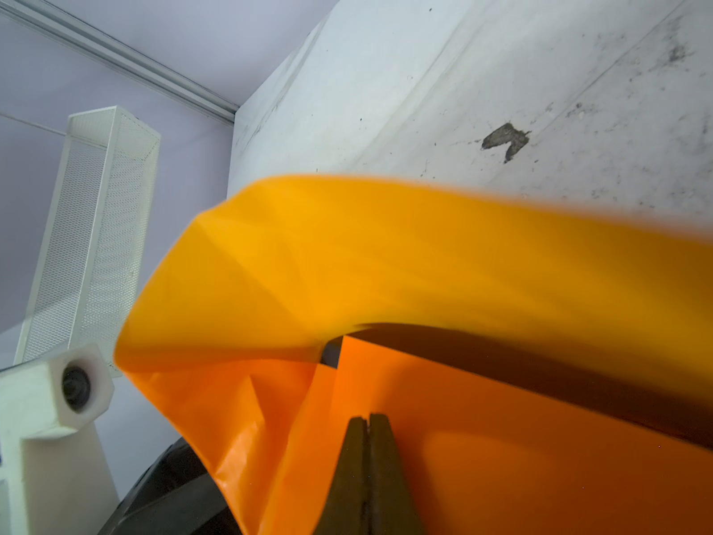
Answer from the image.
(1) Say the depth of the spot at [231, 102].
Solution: Depth: 62.8 cm.
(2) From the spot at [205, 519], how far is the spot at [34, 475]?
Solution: I get 6.7 cm.
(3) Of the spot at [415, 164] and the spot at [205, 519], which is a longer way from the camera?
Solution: The spot at [415, 164], I'd say.
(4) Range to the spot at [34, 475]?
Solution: Depth: 12.1 cm.
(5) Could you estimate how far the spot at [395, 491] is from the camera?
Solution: It's roughly 6.5 cm from the lens.
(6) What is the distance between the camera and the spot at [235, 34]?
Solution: Looks like 48.0 cm.
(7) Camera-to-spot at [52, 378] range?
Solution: I'd estimate 12.6 cm.
